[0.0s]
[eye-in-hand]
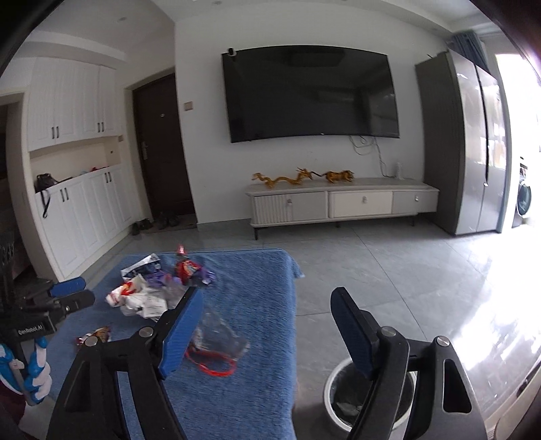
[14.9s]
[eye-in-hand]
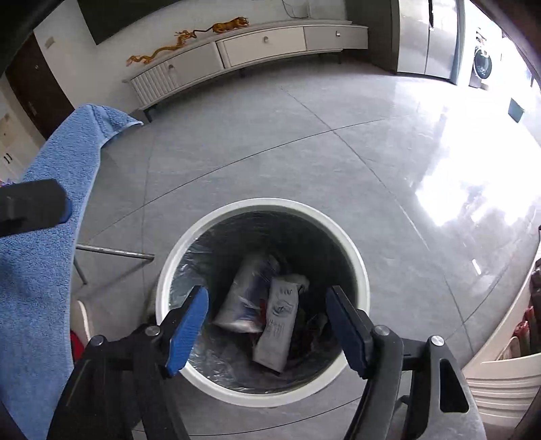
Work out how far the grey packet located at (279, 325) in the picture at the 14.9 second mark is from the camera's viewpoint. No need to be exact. 284 mm
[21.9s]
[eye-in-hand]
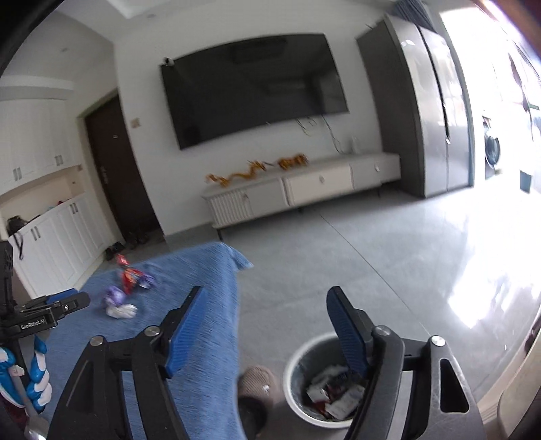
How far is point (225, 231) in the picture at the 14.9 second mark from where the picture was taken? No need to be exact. 287 mm
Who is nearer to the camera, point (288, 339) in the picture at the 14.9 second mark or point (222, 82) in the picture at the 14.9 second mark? Point (288, 339) in the picture at the 14.9 second mark
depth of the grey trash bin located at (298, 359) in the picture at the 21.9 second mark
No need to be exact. 422 mm
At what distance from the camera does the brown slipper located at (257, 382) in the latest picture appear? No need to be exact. 543 mm
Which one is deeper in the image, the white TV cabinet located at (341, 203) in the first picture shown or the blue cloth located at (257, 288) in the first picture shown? The white TV cabinet
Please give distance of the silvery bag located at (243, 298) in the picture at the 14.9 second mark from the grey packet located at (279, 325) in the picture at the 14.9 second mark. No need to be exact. 68 mm
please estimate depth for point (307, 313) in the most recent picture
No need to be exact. 856 mm
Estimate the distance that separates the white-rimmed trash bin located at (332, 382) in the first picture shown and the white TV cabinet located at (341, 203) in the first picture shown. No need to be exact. 1424 mm
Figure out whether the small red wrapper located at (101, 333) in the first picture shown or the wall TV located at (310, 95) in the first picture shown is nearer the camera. The small red wrapper
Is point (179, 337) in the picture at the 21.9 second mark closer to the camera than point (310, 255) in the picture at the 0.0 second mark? Yes
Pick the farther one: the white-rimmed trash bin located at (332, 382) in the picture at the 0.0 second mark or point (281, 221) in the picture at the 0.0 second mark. Point (281, 221) in the picture at the 0.0 second mark
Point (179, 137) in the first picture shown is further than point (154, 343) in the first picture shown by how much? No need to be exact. 2125 mm
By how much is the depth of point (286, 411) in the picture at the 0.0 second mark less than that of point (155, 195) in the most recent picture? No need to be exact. 1540 mm
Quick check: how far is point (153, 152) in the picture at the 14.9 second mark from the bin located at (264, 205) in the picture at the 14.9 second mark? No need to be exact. 941 mm
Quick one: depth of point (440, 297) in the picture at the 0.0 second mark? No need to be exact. 835 mm
